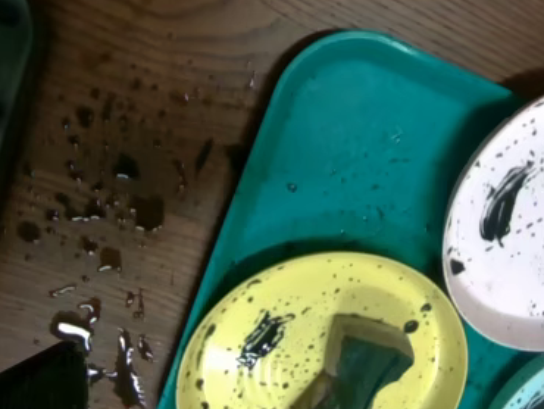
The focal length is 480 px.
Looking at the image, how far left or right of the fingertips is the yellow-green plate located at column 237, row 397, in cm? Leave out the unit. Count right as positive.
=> -5.3
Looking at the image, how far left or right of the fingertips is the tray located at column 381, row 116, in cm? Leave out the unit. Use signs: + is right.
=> 3.7
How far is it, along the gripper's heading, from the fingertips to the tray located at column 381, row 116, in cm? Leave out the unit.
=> 19.9
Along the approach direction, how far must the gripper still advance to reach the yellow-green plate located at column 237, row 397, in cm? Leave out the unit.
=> 15.2
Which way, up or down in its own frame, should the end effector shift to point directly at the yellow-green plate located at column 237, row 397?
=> down
